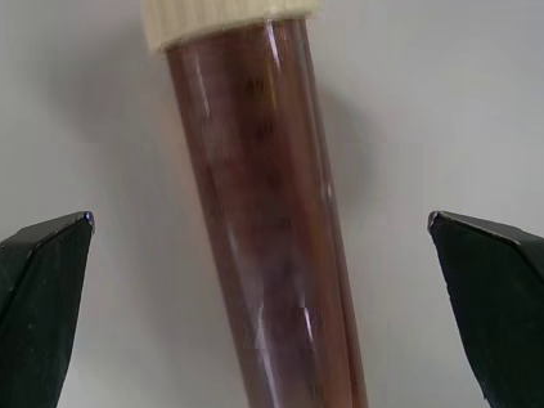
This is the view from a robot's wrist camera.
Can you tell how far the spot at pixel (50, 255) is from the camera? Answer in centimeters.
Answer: Approximately 7.8 cm
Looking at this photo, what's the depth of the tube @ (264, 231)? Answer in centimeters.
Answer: Approximately 10.4 cm
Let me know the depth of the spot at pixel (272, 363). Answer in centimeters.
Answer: Approximately 11.0 cm
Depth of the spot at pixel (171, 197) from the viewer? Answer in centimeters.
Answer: Approximately 11.9 cm
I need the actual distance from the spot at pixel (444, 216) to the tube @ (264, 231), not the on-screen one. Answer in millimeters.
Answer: Approximately 35 mm
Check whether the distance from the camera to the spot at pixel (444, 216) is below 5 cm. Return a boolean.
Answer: False
